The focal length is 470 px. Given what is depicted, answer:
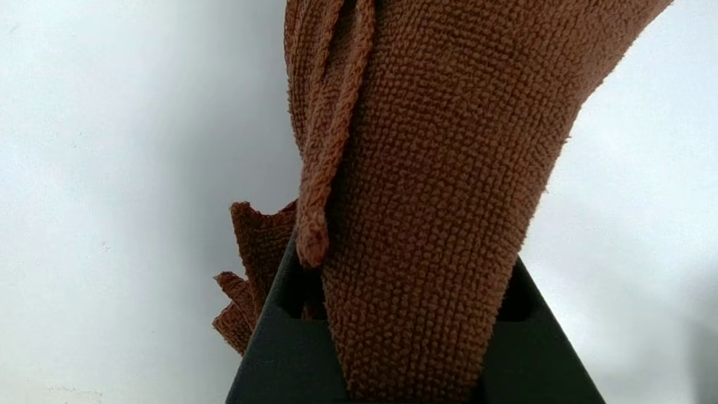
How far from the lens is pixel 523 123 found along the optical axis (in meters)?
0.061

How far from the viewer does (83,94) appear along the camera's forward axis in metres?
0.161

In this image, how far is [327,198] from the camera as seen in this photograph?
67 mm

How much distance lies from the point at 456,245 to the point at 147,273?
0.132m

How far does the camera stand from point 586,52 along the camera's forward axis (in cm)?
6.4

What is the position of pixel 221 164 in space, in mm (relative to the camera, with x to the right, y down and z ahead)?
(-48, -13, 163)

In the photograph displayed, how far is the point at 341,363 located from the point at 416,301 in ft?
0.048

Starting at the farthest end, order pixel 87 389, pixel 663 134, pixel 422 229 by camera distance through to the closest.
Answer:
pixel 663 134, pixel 87 389, pixel 422 229

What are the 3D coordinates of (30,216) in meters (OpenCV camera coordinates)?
(-0.112, 0.005, 0.157)

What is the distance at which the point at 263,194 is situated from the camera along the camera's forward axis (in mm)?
164

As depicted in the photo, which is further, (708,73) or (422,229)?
(708,73)

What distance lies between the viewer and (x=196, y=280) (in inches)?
6.33

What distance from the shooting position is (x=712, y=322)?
0.175m

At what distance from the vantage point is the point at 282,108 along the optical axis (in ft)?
0.544

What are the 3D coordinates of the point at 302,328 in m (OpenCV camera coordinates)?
(-0.009, 0.019, 0.072)

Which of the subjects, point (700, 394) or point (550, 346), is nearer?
point (550, 346)

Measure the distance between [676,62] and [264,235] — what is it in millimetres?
168

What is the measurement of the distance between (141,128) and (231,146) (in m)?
0.032

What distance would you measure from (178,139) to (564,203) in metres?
0.140

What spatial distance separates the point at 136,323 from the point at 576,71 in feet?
0.503

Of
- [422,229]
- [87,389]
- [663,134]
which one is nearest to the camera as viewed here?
[422,229]

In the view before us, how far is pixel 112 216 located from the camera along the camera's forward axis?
0.159 meters

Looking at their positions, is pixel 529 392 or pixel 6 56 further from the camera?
pixel 6 56
